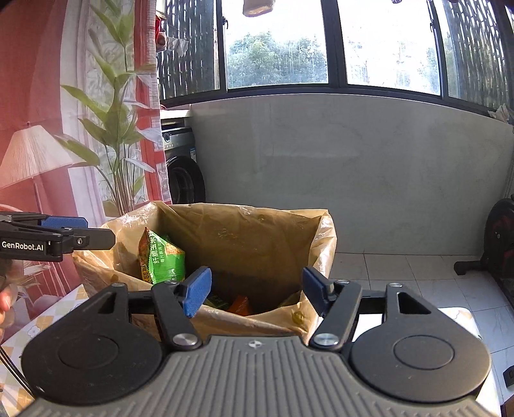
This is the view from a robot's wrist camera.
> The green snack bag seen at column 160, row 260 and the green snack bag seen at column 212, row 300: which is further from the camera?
The green snack bag seen at column 212, row 300.
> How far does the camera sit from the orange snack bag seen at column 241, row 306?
13.3 in.
